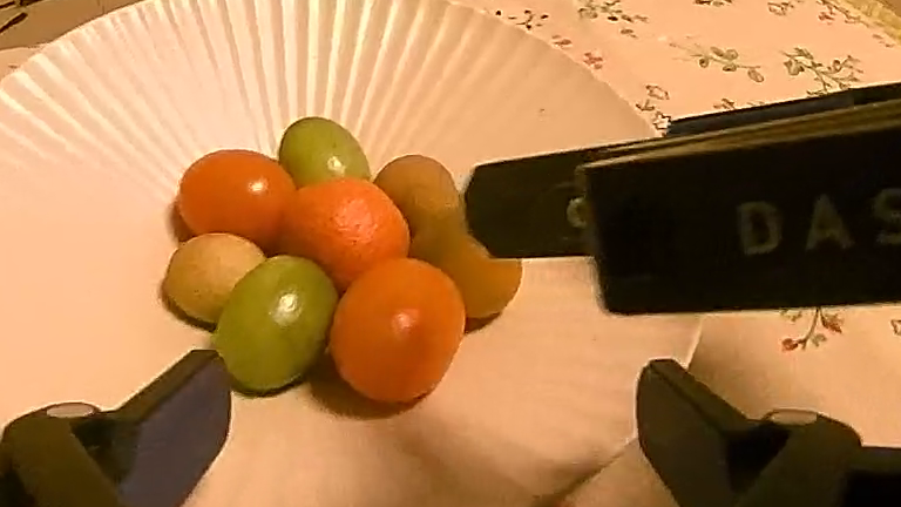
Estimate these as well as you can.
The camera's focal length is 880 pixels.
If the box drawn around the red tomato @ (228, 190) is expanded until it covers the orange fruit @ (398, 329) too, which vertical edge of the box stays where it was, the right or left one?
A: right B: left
B

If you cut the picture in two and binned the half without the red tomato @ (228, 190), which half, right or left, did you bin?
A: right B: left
A

